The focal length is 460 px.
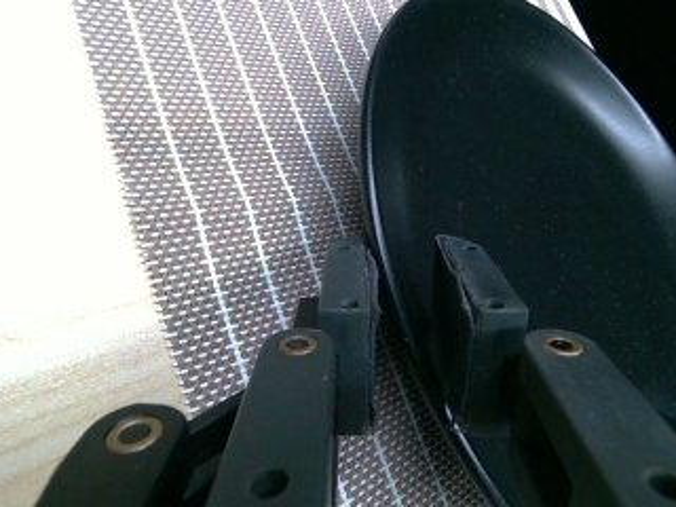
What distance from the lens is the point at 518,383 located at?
71mm

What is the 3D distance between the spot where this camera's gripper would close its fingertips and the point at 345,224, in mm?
24

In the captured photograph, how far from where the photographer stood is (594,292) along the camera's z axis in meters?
0.18

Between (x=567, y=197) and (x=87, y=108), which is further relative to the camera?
(x=567, y=197)

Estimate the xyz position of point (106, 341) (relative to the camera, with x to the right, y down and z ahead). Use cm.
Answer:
(-4.4, 1.7, 8.9)

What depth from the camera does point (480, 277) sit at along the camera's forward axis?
84mm

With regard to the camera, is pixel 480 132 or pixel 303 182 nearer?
pixel 303 182

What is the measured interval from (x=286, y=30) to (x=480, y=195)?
0.279ft

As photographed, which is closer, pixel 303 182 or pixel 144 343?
pixel 144 343

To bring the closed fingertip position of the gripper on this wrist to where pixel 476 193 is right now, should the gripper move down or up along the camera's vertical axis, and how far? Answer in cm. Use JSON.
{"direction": "up", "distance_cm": 2.9}

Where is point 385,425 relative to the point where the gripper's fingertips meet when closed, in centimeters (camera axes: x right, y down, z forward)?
(-0.4, 3.5, 0.0)

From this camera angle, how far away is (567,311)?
169mm

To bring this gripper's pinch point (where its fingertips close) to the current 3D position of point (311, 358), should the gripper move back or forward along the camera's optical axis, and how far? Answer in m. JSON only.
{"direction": "back", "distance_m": 0.046}

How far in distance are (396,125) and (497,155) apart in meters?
0.06

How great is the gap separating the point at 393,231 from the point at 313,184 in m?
0.03

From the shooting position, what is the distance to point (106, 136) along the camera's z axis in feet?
0.34

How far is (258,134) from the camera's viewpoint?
0.12 metres

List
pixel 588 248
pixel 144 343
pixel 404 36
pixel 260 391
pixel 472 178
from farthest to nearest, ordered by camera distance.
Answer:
pixel 588 248 > pixel 472 178 > pixel 404 36 > pixel 144 343 > pixel 260 391

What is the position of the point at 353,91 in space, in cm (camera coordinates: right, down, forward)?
(0.5, -5.3, 15.0)

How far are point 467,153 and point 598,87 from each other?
10.4cm

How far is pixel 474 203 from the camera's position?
15.9 centimetres

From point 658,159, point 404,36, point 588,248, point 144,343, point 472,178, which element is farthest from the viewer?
point 658,159

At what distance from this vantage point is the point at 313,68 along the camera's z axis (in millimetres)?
144

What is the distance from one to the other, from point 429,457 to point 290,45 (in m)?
0.13

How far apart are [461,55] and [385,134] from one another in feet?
0.24

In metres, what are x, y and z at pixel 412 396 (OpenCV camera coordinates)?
(0.019, 0.037, 0.118)

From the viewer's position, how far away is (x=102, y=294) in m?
0.09
